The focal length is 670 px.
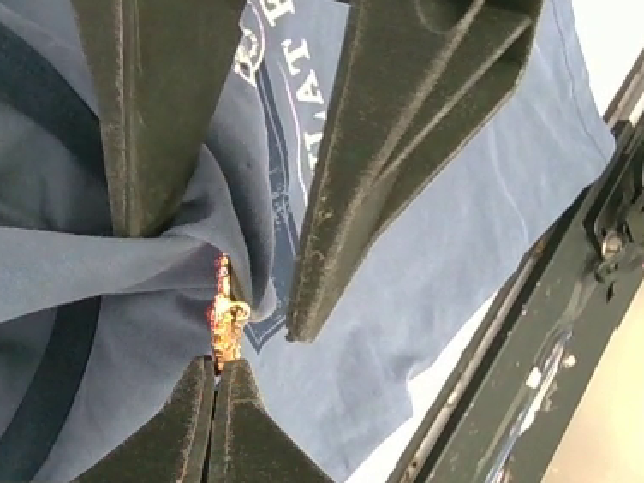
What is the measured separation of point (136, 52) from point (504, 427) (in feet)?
1.411

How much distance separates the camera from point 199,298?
0.174m

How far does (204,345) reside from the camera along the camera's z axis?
0.580 feet

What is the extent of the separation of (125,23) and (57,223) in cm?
7.9

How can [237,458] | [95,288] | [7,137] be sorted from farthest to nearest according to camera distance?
[7,137] > [95,288] > [237,458]

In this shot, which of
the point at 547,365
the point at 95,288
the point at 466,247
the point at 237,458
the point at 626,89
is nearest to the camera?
the point at 237,458

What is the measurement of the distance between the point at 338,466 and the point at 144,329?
0.202 m

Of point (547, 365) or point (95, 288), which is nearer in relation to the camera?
point (95, 288)

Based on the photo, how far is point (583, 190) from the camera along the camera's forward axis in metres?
0.548

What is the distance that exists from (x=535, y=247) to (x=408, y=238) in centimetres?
15.4

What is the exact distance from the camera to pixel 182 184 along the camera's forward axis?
160 mm

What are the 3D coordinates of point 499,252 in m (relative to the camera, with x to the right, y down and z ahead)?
(0.112, 0.008, 0.444)

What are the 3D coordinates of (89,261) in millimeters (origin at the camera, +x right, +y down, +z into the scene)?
(-52, 4, 147)

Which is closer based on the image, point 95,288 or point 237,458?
point 237,458

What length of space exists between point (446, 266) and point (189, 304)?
0.845 feet

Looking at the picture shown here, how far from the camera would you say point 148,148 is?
140 millimetres

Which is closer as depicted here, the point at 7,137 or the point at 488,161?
the point at 7,137

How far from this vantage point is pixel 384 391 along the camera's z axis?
367mm

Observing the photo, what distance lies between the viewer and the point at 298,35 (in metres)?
0.321

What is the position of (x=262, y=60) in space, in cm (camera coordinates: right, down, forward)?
(-2.7, -8.1, 30.7)

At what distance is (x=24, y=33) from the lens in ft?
0.577

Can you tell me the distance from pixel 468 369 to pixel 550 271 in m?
0.112

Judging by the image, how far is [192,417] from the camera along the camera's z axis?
103 millimetres
